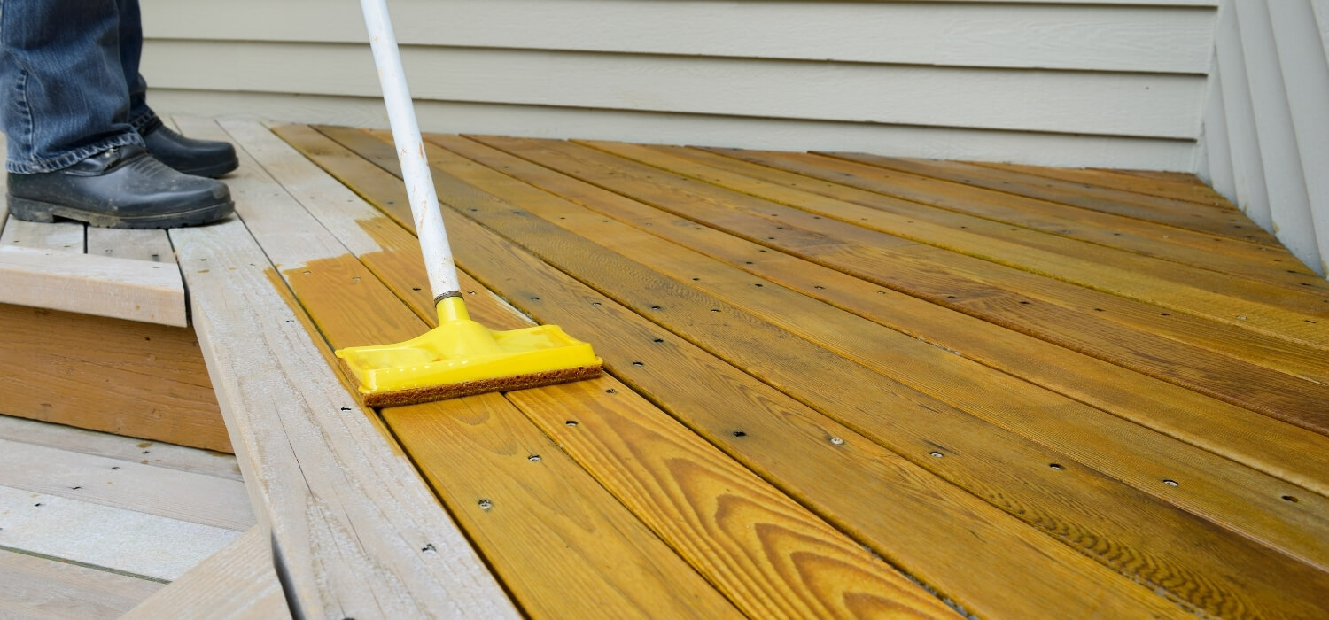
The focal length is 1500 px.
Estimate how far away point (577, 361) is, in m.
1.523
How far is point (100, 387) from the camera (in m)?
1.781
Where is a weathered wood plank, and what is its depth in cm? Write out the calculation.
Pixel: (1076, 196)
Edge pixels: (733, 151), (1275, 239)
Apparent size = sqrt((1275 - 733)^2 + (239 - 151)^2) = 549 px
Physical size: about 86.2 cm
Distance = focal length * physical size / apparent size = 1500 * 86.2 / 549 = 235.5 cm
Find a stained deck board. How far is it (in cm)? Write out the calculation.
Pixel: (1126, 181)
Edge pixels: (967, 162), (1232, 205)
Apparent size = sqrt((1232 - 967)^2 + (205 - 162)^2) = 268 px
Physical size: about 45.6 cm
Distance = focal length * physical size / apparent size = 1500 * 45.6 / 268 = 255.2 cm
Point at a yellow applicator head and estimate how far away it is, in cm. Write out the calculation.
Pixel: (467, 361)
Edge pixels: (347, 367), (594, 353)
Apparent size = sqrt((594 - 347)^2 + (367 - 353)^2) = 247 px
Physical size: about 24.8 cm
Distance = focal length * physical size / apparent size = 1500 * 24.8 / 247 = 150.6 cm
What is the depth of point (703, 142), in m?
2.894
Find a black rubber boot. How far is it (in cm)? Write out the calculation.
Pixel: (119, 194)
Edge pixels: (10, 191), (230, 197)
Apparent size = sqrt((230 - 10)^2 + (197 - 191)^2) = 220 px
Physical size: about 29.0 cm
Distance = focal length * physical size / apparent size = 1500 * 29.0 / 220 = 197.7 cm
